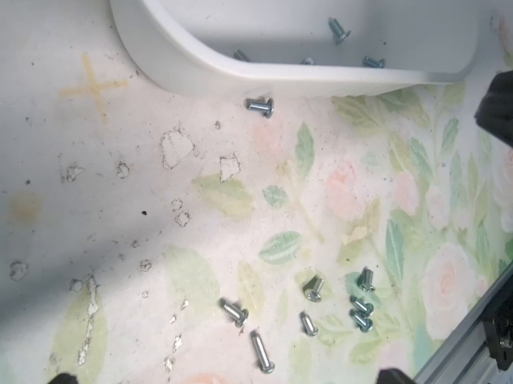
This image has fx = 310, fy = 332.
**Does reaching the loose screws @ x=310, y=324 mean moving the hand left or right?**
Right.

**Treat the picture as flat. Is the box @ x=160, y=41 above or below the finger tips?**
Above.

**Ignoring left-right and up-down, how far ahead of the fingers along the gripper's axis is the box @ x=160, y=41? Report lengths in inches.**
2.6 in.

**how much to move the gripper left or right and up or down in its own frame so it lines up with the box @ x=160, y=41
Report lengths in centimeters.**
Left 2.6 cm, then up 8.4 cm.

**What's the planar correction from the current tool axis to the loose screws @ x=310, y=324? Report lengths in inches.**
Right 2.2 in, then down 3.3 in.

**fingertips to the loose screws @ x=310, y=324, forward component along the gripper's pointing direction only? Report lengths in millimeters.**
94 mm.

